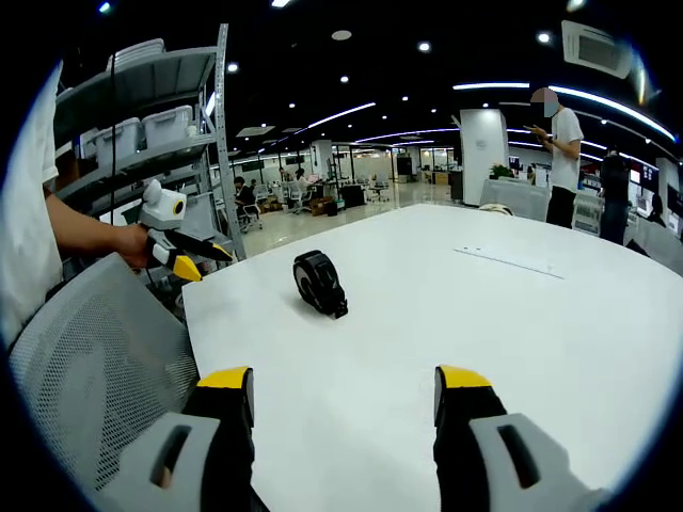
Depth estimate for the surface at (x=413, y=141), please.
A: 521.7 centimeters B: 797.6 centimeters
A: 521.7 centimeters

Depth estimate for the surface at (x=387, y=198), please.
A: 1078.1 centimeters B: 490.4 centimeters
B: 490.4 centimeters

How far from the camera would you say the surface at (x=467, y=288) is?
A: 35.6 centimeters B: 23.8 centimeters
A: 35.6 centimeters

